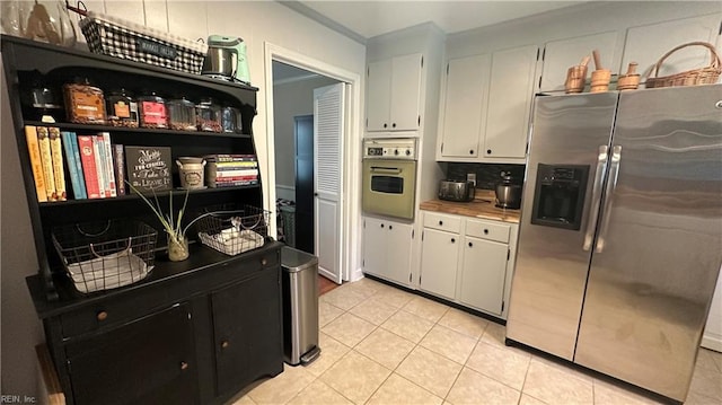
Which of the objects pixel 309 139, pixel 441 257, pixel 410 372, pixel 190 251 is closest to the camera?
pixel 190 251

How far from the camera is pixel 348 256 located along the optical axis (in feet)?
10.1

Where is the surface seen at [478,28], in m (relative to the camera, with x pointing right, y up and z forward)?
(1.04, 1.54, 2.54)

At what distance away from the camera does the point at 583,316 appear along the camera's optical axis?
6.05ft

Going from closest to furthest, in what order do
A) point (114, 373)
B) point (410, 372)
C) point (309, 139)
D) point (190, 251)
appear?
point (114, 373), point (190, 251), point (410, 372), point (309, 139)

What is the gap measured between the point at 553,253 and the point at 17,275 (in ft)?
9.35

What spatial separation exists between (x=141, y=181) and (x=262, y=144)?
0.85 meters

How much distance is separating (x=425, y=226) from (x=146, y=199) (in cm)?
214

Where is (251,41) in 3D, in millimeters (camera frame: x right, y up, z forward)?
(-734, 1076, 1913)

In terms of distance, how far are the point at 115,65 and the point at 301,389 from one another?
1.90 meters

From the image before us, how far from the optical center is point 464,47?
266 cm

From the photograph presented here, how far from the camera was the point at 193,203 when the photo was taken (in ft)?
5.65

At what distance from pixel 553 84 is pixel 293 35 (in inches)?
81.7

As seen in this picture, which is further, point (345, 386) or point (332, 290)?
point (332, 290)

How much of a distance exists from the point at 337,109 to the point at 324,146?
1.34ft

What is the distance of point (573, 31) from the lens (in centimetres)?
219

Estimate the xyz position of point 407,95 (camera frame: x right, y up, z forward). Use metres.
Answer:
(0.44, 1.00, 2.69)

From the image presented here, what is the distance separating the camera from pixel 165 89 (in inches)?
60.1

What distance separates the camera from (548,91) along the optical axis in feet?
7.60

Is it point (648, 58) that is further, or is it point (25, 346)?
point (648, 58)

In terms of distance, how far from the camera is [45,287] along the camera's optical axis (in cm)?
103

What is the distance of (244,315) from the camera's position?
5.16 feet

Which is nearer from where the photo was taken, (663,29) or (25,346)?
(25,346)
